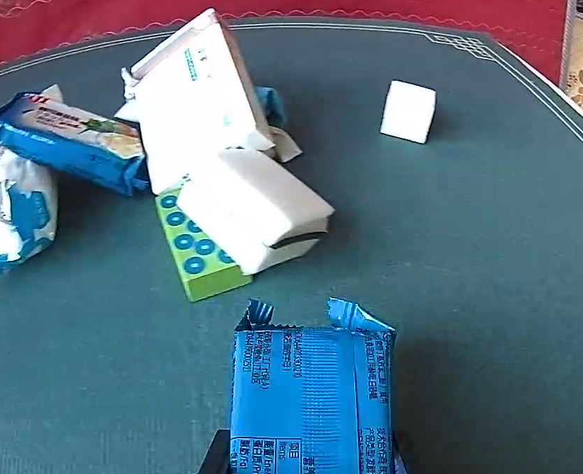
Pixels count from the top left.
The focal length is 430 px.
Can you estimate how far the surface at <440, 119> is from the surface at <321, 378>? The segment joining the surface at <321, 378> and the surface at <440, 119> has a length of 26.9 cm.
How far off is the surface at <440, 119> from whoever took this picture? The surface at <440, 119> has a depth from the camera of 31.8 cm.
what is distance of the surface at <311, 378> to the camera From the lens, the surface at <311, 378> is about 10.9 cm away.
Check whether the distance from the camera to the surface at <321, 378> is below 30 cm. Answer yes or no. Yes.
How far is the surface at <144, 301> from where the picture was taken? Seen from the camera, the surface at <144, 301> lies at a depth of 18.4 cm.
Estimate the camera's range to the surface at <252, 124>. The camera is separated from the surface at <252, 124> by 19.7 cm.
